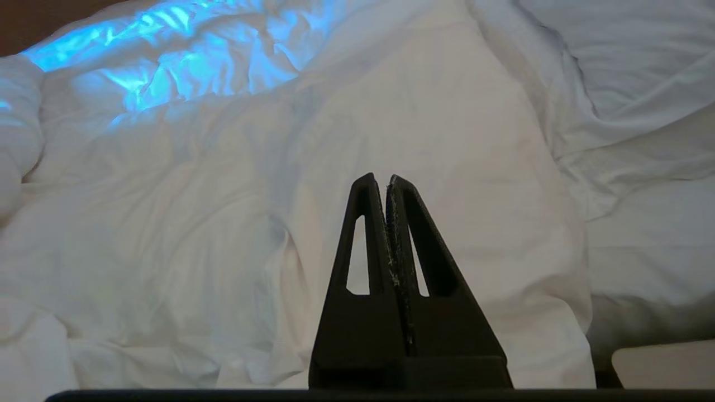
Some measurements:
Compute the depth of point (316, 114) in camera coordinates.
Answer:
Approximately 0.519 m.
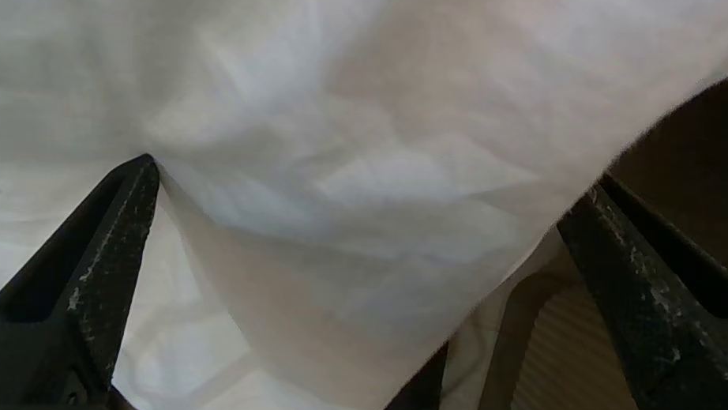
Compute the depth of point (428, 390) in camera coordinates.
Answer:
Approximately 0.601 m.
